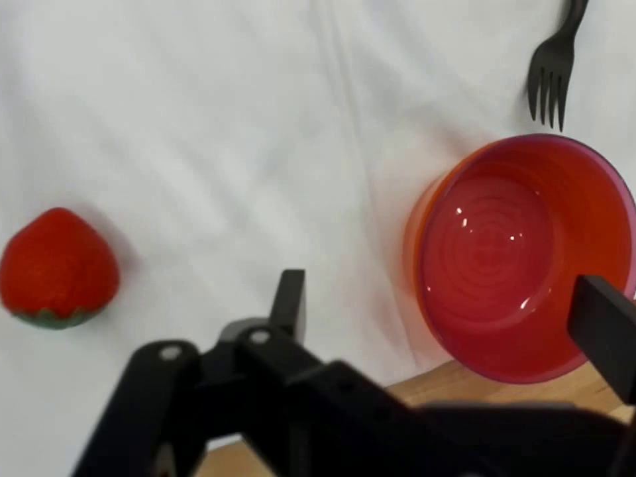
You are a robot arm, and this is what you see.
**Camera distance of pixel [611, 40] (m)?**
0.27

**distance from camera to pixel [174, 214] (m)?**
0.24

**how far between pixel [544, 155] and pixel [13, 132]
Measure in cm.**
25

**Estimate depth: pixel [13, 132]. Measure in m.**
0.23

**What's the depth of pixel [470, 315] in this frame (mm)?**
279

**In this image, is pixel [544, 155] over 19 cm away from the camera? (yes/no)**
yes

